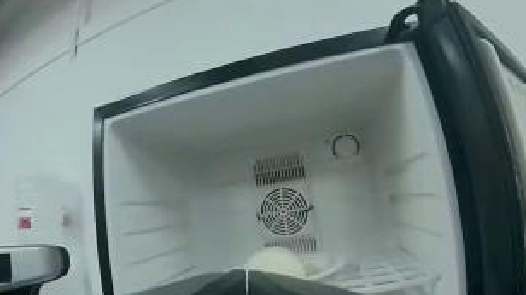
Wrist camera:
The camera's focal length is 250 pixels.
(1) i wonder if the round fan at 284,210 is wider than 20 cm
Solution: Nope.
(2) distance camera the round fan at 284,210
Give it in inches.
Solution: 16.4 in.
